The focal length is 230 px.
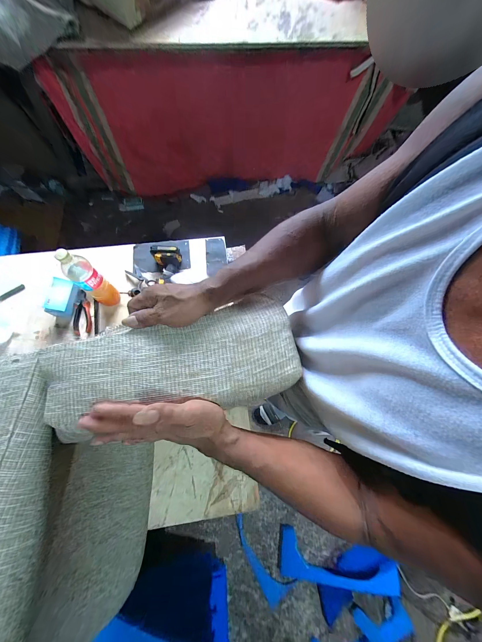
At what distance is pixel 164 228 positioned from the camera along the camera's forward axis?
1546 mm

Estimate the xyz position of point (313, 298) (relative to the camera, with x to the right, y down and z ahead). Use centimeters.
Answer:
(11.8, -3.6, 37.1)

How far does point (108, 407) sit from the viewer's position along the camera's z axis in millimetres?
288

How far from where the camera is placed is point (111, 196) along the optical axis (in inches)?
59.96

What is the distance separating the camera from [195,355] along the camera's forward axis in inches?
12.31

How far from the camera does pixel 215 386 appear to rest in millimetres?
304

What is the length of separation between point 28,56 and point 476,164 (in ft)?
5.165

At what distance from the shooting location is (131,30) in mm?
918

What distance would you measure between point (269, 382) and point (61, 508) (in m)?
0.462

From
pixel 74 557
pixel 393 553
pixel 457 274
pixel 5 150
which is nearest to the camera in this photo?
pixel 457 274

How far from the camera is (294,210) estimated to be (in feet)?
5.228

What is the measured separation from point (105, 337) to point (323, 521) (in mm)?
370

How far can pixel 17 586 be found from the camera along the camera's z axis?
259 mm

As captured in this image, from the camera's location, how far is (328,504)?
0.277 metres

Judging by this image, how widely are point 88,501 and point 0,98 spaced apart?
1.725m

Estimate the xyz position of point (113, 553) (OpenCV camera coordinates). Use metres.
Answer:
(-0.283, 0.518, 0.508)

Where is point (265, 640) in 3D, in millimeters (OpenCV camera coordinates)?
(96, 1280, 913)

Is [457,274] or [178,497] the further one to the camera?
[178,497]

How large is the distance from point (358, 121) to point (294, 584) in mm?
2267

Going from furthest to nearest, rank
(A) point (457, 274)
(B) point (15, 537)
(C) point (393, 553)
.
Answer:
(B) point (15, 537) → (C) point (393, 553) → (A) point (457, 274)

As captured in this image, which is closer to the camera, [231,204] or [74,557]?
[74,557]

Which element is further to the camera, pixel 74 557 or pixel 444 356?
pixel 74 557

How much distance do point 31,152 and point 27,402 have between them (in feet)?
6.216
